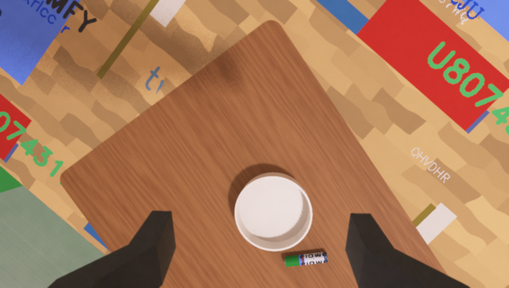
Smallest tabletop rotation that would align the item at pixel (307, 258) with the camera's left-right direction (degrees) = 9
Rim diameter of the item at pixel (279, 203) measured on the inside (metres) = 0.07
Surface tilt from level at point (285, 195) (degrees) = 0
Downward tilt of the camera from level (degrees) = 81
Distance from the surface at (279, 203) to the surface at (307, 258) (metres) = 0.06
